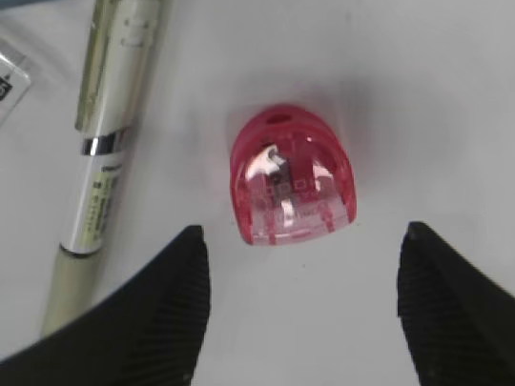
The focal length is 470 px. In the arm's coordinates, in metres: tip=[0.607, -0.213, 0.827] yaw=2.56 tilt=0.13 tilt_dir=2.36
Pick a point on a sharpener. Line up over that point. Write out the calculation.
Sharpener: at (294, 176)
Going straight down, the gripper lands at: (293, 197)
Error right in the picture ≈ 0.000 m
Error up in the picture ≈ 0.007 m
Picture right, in the arm's axes = (cos(yaw), sin(yaw)) = (cos(2.56), sin(2.56)) = (-0.836, 0.549)
Picture up, in the arm's axes = (-sin(yaw), cos(yaw)) = (-0.549, -0.836)
Move = error right × picture right + error up × picture up = 0.000 × (-0.836, 0.549) + 0.007 × (-0.549, -0.836) = (-0.004, -0.006) m
Target = tip + move = (0.607, -0.213) + (-0.004, -0.006) = (0.603, -0.219) m
Length of the move = √((-0.004)² + (-0.006)²) = 0.007 m
Lined up to begin with (within 0.02 m)? 0.007 < 0.02, so yes
